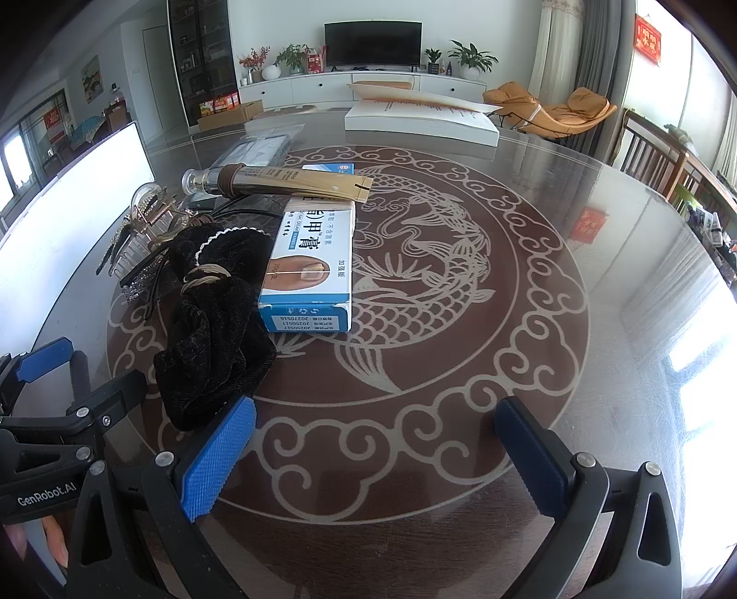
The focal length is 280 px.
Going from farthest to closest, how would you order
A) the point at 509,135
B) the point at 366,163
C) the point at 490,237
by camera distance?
the point at 509,135, the point at 366,163, the point at 490,237

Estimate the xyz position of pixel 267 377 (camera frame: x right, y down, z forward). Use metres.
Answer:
(-0.049, 0.028, 0.124)

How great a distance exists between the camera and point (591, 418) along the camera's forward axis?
10.6cm

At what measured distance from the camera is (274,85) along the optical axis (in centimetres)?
198.2

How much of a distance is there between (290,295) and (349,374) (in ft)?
0.142

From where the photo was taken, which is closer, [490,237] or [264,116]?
[490,237]

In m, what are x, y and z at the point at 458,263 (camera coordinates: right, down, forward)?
(0.052, -0.032, 0.167)

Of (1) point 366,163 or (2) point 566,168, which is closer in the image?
(1) point 366,163

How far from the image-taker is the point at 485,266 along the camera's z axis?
16.7 cm

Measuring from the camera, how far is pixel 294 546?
8.0cm

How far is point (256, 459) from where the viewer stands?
0.101m

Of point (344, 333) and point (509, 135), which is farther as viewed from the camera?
point (509, 135)

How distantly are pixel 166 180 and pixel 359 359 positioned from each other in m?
0.370

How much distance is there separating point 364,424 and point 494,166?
295mm

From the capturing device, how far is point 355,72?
1.859 m

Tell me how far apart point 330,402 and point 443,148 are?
309 millimetres

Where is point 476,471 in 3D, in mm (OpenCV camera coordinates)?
(42, 64, 98)

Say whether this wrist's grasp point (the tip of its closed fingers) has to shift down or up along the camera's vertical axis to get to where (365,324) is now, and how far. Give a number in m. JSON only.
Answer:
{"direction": "up", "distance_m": 0.032}

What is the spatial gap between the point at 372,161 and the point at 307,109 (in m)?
2.541

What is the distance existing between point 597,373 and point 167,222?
272 millimetres

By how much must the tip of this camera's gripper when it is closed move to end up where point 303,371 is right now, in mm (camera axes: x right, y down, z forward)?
(-33, -11, -4)

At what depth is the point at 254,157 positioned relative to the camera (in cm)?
25.1

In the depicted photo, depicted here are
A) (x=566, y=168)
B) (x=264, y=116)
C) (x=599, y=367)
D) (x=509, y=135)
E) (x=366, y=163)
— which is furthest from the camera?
(x=264, y=116)

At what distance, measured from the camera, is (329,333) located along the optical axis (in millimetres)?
137

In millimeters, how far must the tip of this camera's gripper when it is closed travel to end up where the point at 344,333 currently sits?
33

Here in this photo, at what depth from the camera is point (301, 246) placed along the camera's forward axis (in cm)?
13.7

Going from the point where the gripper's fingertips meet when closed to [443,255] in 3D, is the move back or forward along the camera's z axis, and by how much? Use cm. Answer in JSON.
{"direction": "forward", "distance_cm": 4.2}
